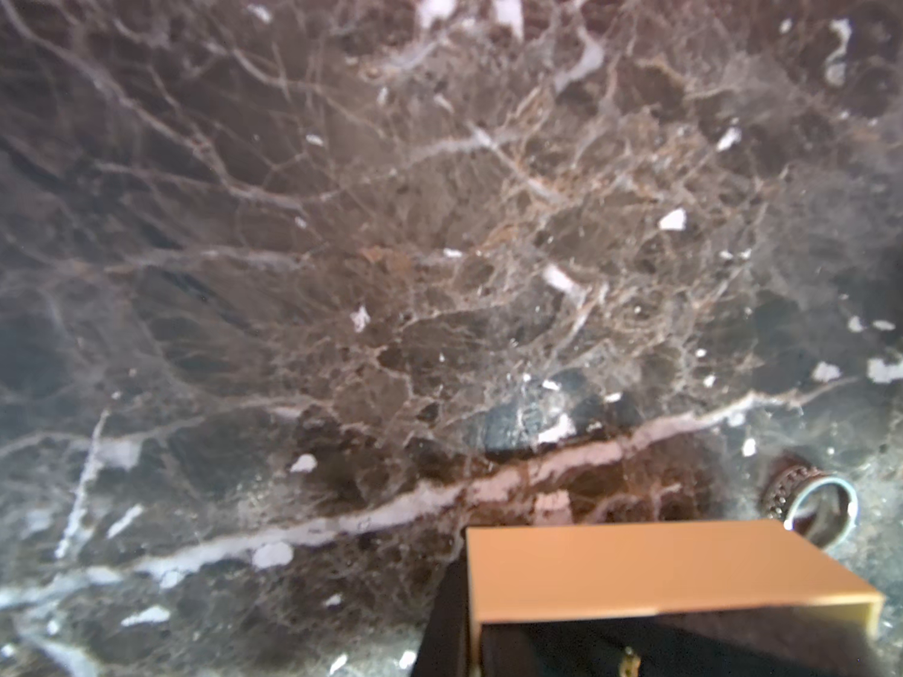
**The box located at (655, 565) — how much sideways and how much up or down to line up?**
right by 3.7cm, up by 1.5cm

